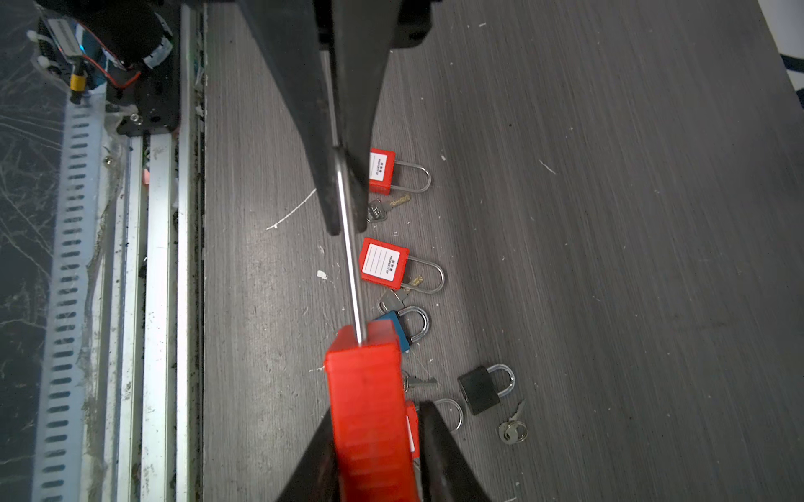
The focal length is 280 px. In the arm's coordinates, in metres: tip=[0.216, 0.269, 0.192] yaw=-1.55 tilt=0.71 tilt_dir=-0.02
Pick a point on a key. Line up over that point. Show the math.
Key: pixel (378, 208)
Spot straight below the gripper: (380, 414)
Offset right in the image ~ 0.003 m
Offset up in the image ~ 0.142 m
Image right, in the arm's axes = (cos(yaw), sin(yaw)) = (cos(-1.55), sin(-1.55)) = (0.021, -1.000)
Image up, in the arm's axes = (-sin(yaw), cos(yaw)) = (1.000, 0.021)
Move = offset right * image right + offset up * image up = 0.003 * (0.021, -1.000) + 0.142 * (1.000, 0.021) = (0.142, 0.000) m
New position = tip + move = (0.216, 0.269) + (0.142, 0.000) = (0.358, 0.269) m
Distance to move = sqrt(0.142**2 + 0.000**2) = 0.142 m
Lined up to begin with (within 0.02 m)? 0.142 >= 0.02, so no
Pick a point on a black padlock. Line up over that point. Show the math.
Black padlock: pixel (481, 396)
Spot straight below the gripper: (380, 414)
Offset right in the image ~ 0.097 m
Offset up in the image ~ -0.032 m (as if seen from straight overhead; perspective puts the point's pixel above the landing spot)
Image right, in the arm's axes = (cos(yaw), sin(yaw)) = (cos(-1.55), sin(-1.55)) = (0.021, -1.000)
Image up, in the arm's axes = (-sin(yaw), cos(yaw)) = (1.000, 0.021)
Move = offset right * image right + offset up * image up = 0.097 * (0.021, -1.000) + (-0.032) * (1.000, 0.021) = (-0.030, -0.098) m
New position = tip + move = (0.216, 0.269) + (-0.030, -0.098) = (0.186, 0.171) m
Distance to move = sqrt((-0.030)**2 + (-0.098)**2) = 0.102 m
Lined up to begin with (within 0.02 m)? 0.102 >= 0.02, so no
